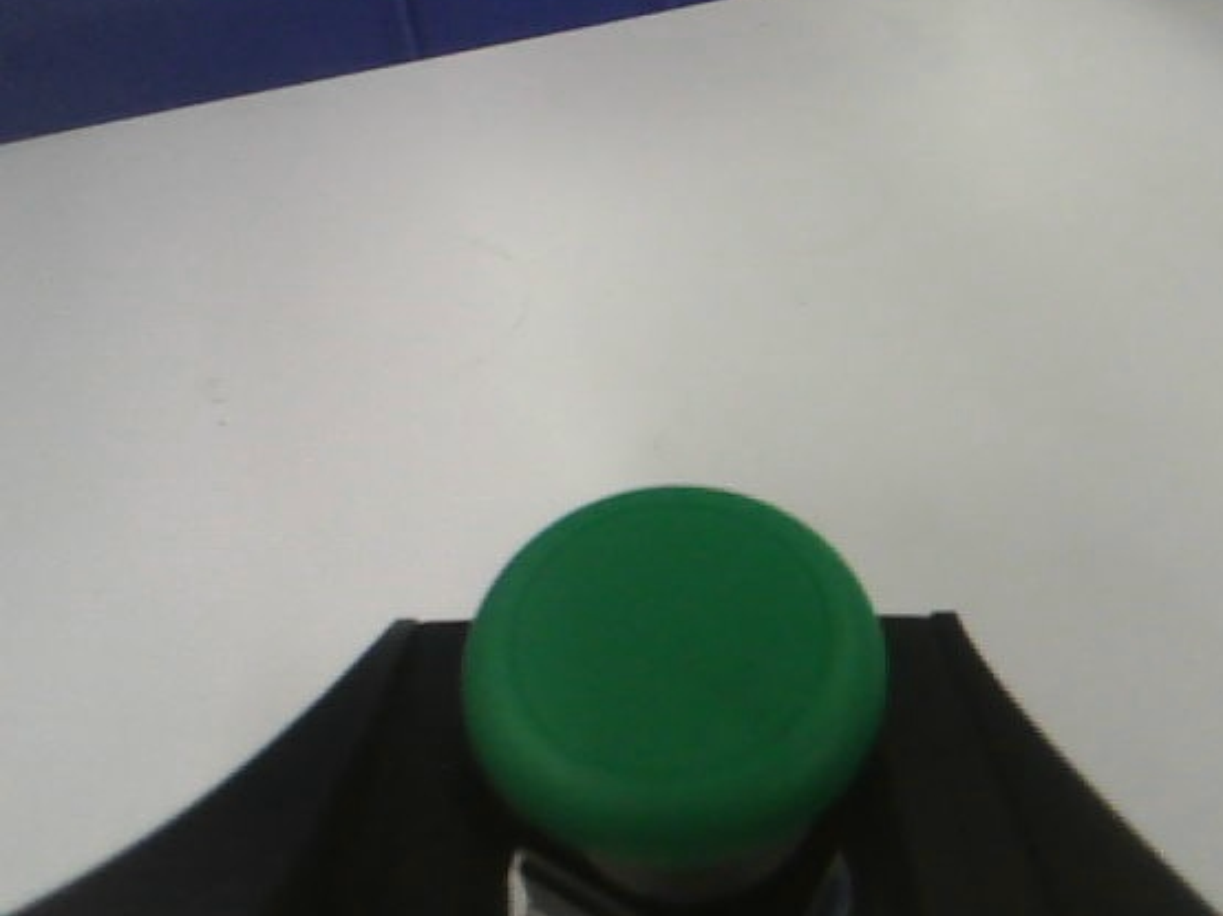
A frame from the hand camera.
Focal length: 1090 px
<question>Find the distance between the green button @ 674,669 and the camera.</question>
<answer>About 9.3 centimetres</answer>
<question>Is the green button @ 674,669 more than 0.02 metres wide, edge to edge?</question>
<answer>Yes</answer>
